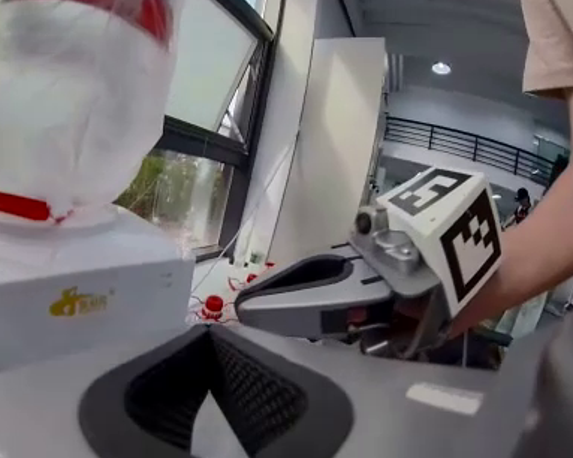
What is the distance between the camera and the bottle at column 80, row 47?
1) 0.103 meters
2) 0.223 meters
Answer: 1) 0.103 meters
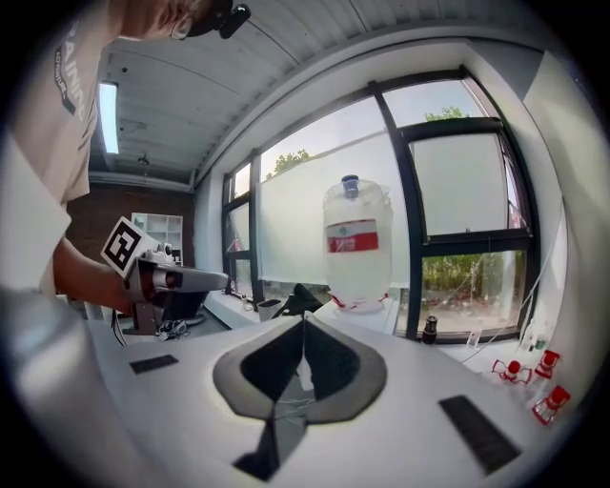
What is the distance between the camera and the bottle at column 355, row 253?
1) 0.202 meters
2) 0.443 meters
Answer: 2) 0.443 meters
